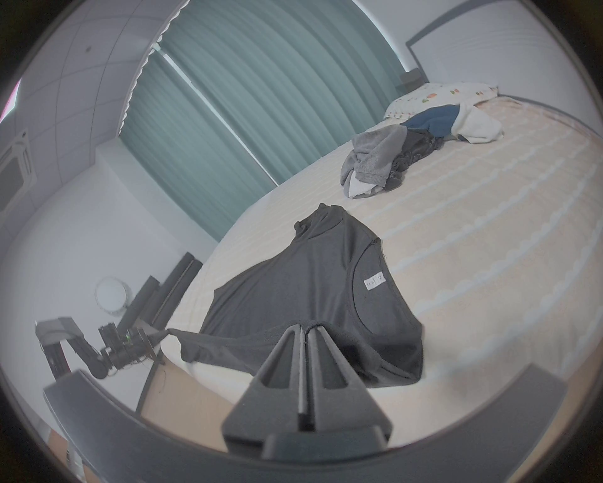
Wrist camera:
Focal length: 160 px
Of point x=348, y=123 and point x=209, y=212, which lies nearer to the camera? Point x=348, y=123.
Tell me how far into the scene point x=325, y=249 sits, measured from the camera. 0.361 m.
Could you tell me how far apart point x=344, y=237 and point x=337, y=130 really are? 1.446 m.
